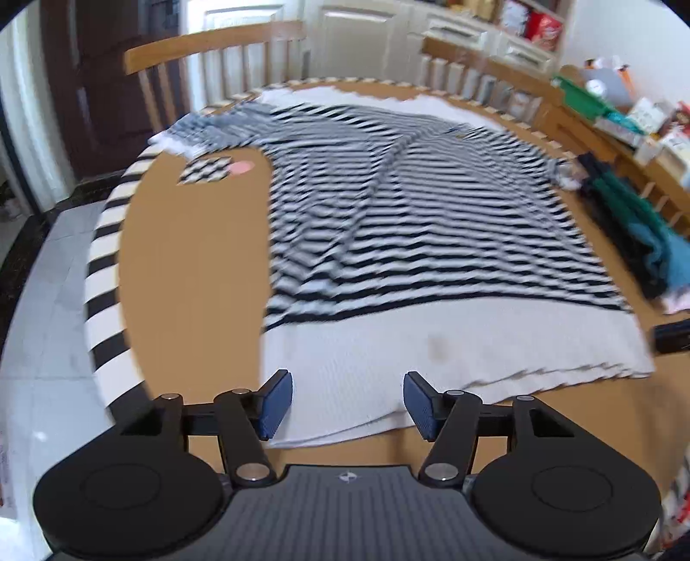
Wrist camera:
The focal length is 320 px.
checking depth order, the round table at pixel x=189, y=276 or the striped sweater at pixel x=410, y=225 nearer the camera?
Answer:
the round table
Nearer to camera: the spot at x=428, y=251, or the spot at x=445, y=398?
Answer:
the spot at x=445, y=398
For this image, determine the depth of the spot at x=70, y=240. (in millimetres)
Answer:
roughly 1245 mm
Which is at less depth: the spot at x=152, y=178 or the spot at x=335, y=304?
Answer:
the spot at x=335, y=304
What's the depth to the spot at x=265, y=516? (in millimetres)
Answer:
roughly 48 mm
